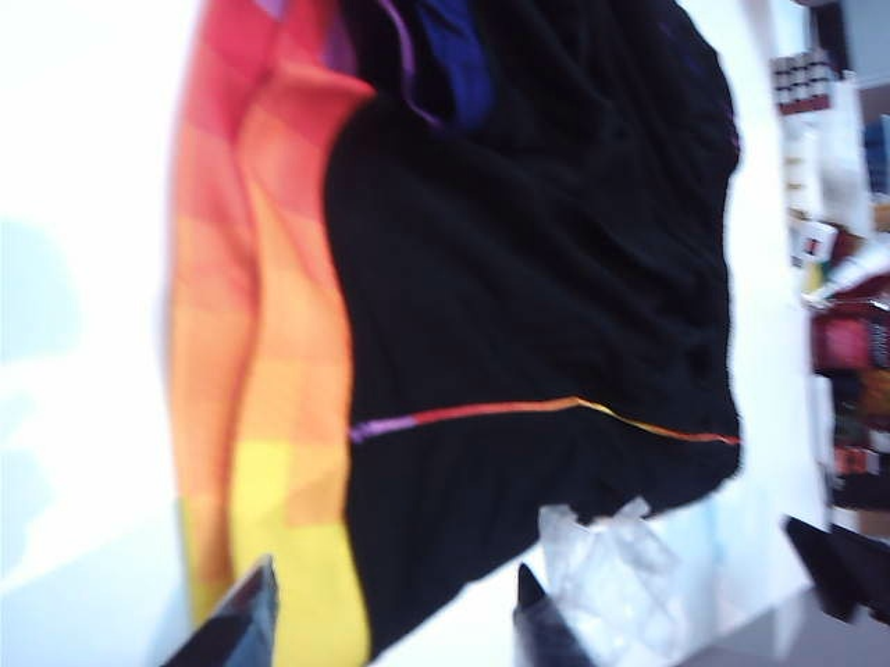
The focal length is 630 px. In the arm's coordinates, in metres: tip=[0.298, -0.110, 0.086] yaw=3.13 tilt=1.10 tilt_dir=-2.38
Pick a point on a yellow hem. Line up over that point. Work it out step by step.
Yellow hem: pixel (280, 528)
Where the gripper would land: (152, 539)
Gap right in the image ~ 0.027 m
Gap up in the image ~ 0.000 m
Image right, in the arm's axes = (cos(yaw), sin(yaw)) = (cos(3.13), sin(3.13)) = (-1.000, 0.012)
Image up, in the arm's axes = (-sin(yaw), cos(yaw)) = (-0.012, -1.000)
Move = gap right * image right + gap up * image up = 0.027 * (-1.000, 0.012) + 0.000 * (-0.012, -1.000) = (-0.027, 0.000) m
Target = tip + move = (0.298, -0.110) + (-0.027, 0.000) = (0.271, -0.110) m
Length of the move = sqrt((-0.027)**2 + 0.000**2) = 0.027 m
Lined up already (within 0.02 m)? 0.027 >= 0.02, so no
